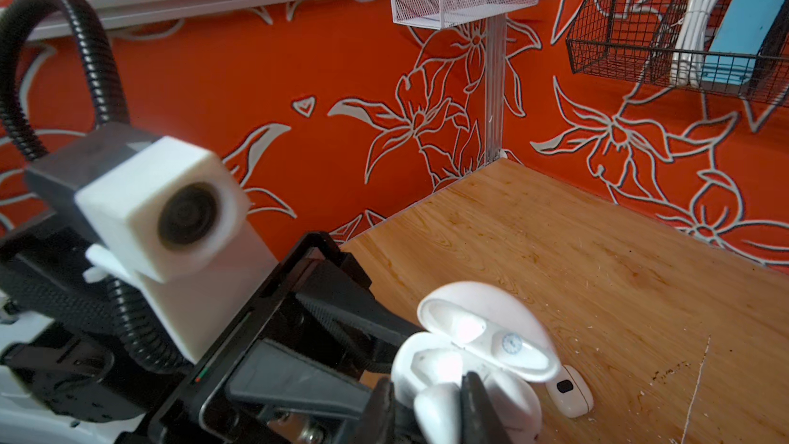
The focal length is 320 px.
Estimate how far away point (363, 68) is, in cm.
62.1
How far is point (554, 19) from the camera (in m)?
0.674
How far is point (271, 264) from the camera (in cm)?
16.3
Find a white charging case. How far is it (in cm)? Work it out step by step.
Location: (484, 337)
Opposite edges: (399, 349), (534, 393)
Span in pixels = √((534 − 399)² + (393 − 349)²) = 142 px
True span ≈ 4.5 cm
Distance from the camera = focal length × true span / span in pixels = 320 × 4.5 / 142 = 10.1 cm
